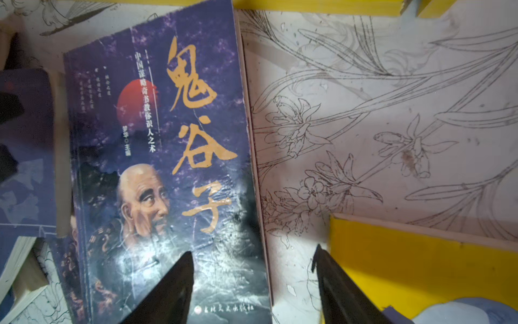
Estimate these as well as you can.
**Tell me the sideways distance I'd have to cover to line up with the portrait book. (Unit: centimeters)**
Roughly 7.0 centimetres left.

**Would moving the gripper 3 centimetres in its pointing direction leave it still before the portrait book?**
Yes

